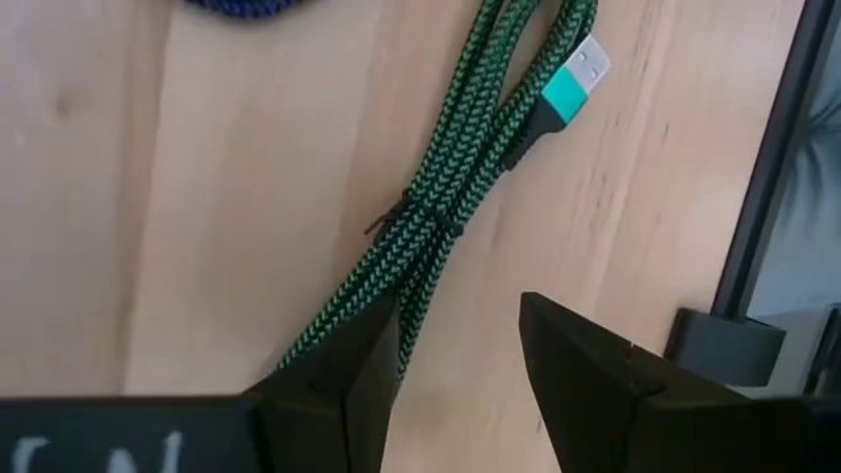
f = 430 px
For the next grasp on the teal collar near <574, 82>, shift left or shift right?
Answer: Right.
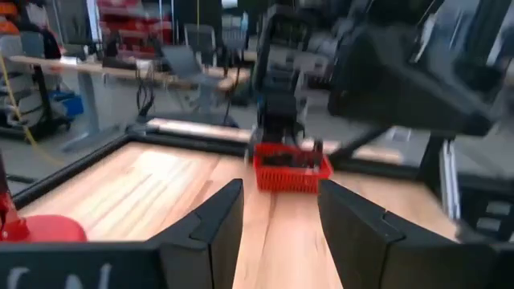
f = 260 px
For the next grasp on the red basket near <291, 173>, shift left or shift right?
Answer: Right.
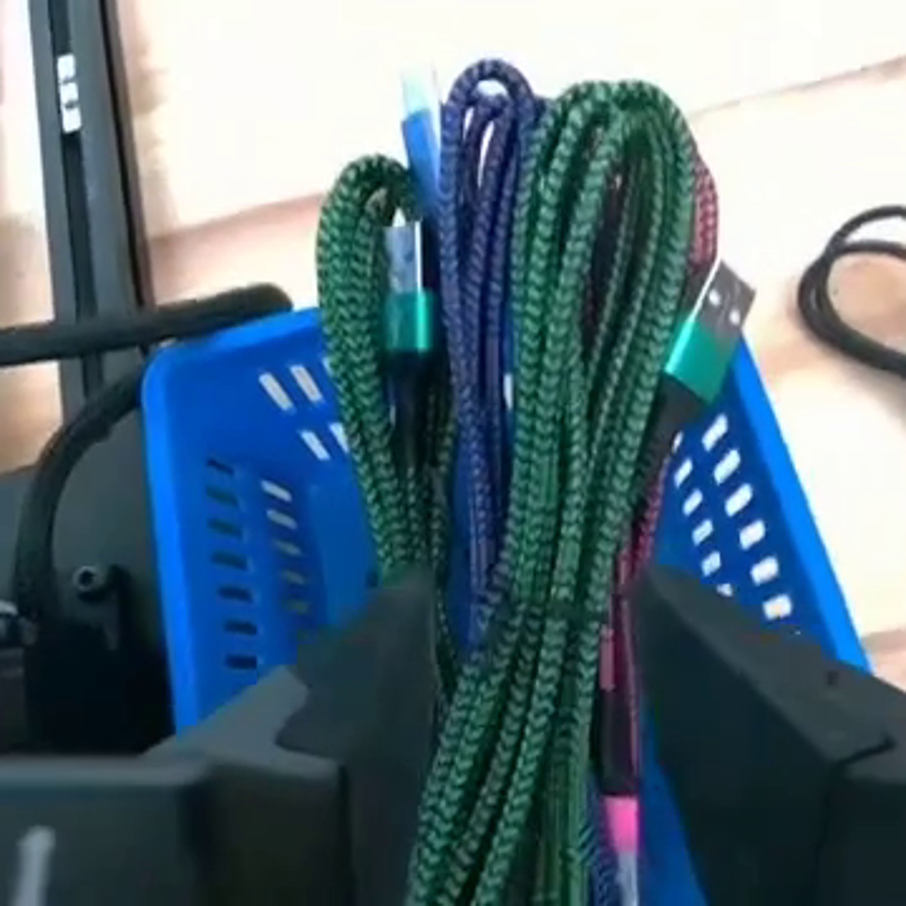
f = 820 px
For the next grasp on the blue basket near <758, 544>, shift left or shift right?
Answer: Right.
